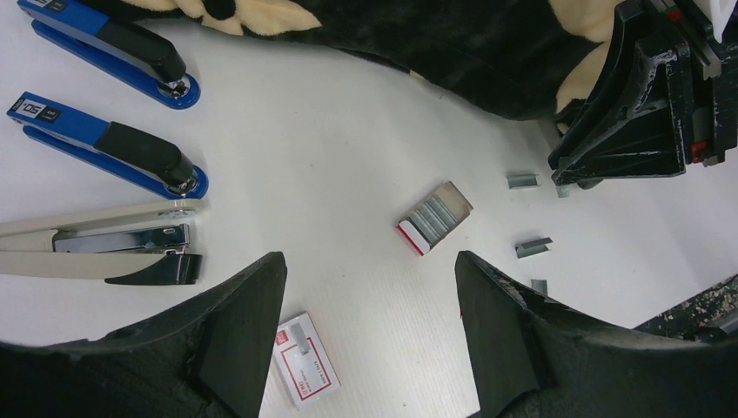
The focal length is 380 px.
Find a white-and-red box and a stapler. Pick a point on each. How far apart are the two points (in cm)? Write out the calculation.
White-and-red box: at (300, 357), depth ≈ 31.0 cm
Stapler: at (111, 145), depth ≈ 27.8 cm
Offset across the image ≈ 21.7 cm
Depth offset = 31.0 - 27.8 = 3.2 cm
Distance = √(offset across the image² + depth offset²) = √(21.7² + 3.2²) = 21.9 cm
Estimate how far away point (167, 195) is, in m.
0.33
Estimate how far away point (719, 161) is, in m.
0.23
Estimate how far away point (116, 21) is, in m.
0.30
